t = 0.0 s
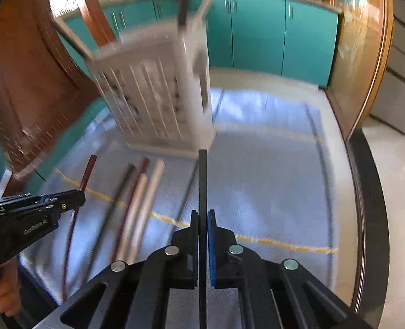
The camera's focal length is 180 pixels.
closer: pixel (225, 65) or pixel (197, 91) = Pixel (197, 91)
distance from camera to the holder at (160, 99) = 0.180 metres
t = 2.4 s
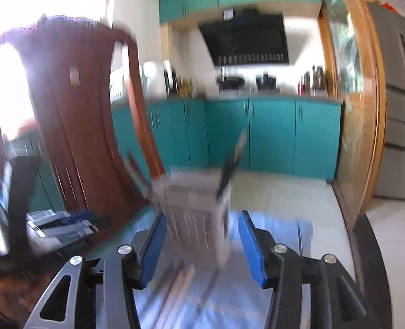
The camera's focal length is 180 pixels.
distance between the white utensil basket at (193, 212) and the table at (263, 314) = 0.218 metres
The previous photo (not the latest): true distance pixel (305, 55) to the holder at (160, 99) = 1.484 metres
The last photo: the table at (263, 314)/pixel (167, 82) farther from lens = Pixel (167, 82)
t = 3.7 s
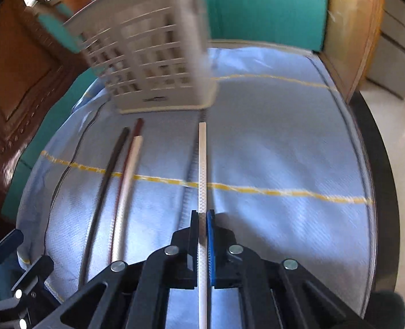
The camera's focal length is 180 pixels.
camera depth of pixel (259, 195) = 0.131 metres
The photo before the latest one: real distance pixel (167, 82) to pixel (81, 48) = 1.030 metres
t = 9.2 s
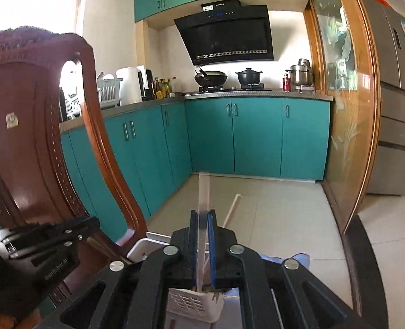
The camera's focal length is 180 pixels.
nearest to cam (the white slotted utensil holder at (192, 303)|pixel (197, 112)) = The white slotted utensil holder at (192, 303)
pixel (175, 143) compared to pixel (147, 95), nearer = Pixel (147, 95)
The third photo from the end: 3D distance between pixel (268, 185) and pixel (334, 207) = 0.630 metres
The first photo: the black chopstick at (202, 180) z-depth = 0.144 metres
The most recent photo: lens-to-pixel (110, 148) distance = 0.347 metres
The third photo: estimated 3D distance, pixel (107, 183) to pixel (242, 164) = 0.136 metres
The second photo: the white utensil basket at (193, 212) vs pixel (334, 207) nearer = The white utensil basket at (193, 212)
